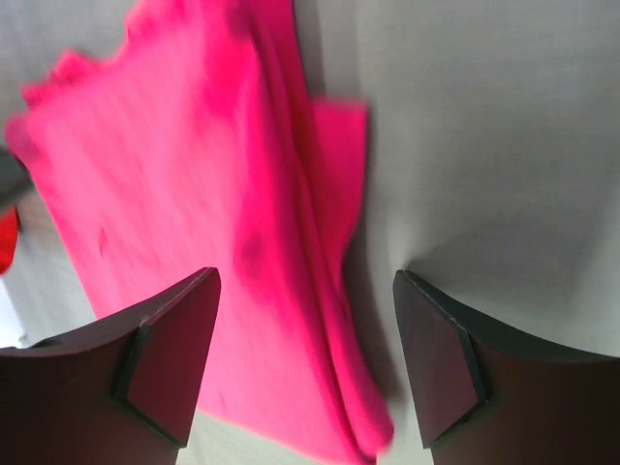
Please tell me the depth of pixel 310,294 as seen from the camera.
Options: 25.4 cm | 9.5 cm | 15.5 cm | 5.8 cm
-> 15.5 cm
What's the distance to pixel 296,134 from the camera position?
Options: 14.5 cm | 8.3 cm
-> 14.5 cm
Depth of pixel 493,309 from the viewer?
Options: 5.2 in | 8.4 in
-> 5.2 in
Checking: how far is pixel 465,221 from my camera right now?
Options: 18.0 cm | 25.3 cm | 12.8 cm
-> 12.8 cm
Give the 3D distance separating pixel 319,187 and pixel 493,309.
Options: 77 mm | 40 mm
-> 77 mm
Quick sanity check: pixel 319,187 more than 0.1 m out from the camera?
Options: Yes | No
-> Yes
